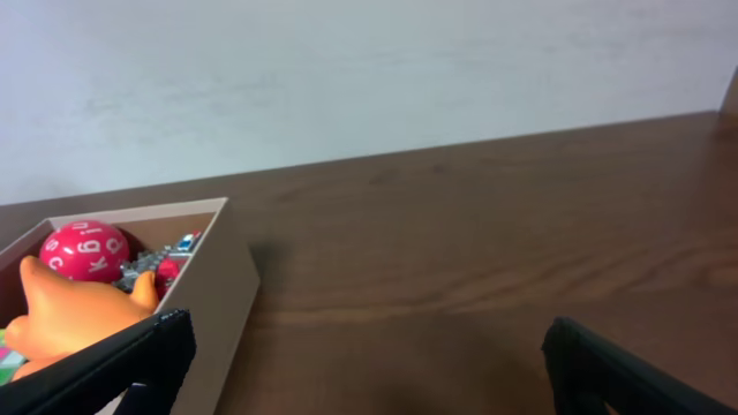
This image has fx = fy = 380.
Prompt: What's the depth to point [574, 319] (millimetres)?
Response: 298 millimetres

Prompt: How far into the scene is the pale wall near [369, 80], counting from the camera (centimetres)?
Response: 55.5 centimetres

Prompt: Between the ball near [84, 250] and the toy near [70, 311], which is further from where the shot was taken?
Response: The ball

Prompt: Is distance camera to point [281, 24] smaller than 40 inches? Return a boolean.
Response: True

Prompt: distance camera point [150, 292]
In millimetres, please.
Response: 295 millimetres

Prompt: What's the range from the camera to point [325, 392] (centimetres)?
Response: 27.6 centimetres

